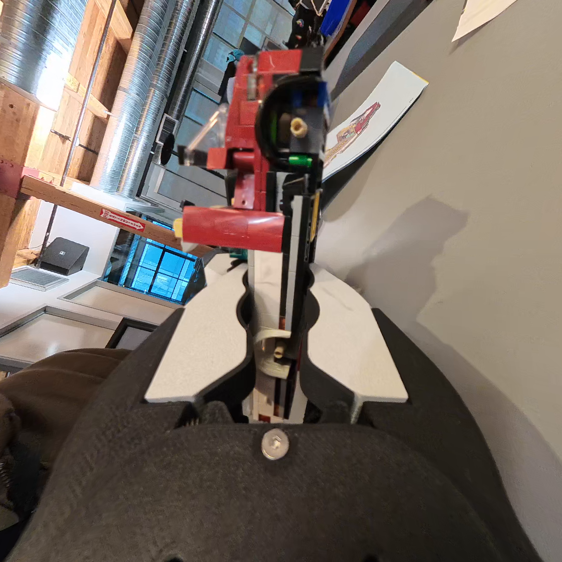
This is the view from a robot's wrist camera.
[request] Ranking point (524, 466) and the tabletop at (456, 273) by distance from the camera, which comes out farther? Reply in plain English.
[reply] The tabletop at (456, 273) is further away.
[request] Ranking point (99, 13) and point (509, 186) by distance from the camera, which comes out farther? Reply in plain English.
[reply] Point (99, 13) is further away.
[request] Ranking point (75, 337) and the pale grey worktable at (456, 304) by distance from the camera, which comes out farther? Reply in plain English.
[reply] Point (75, 337) is further away.
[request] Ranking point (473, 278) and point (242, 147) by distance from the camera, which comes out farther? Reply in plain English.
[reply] Point (473, 278) is further away.
